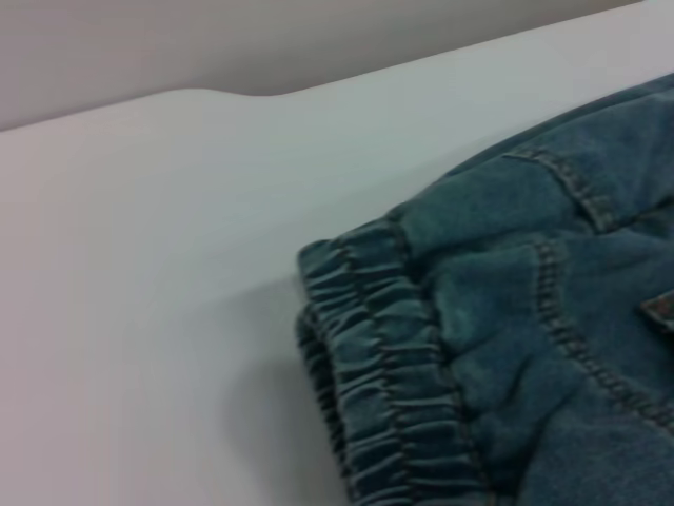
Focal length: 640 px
I want to know how far the point at (412, 172) is from the camera. [cm] Answer in JSON. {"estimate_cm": 29}
How far does the camera sit from the point at (174, 194) in cm? Answer in JSON. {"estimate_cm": 29}
How far into the scene is the point at (612, 54), counting from the camera in cm? Answer in JSON. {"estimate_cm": 35}
What's the as-the-crow-flies distance from the point at (216, 335) to the point at (412, 172) in cm? Answer in JSON. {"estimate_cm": 12}
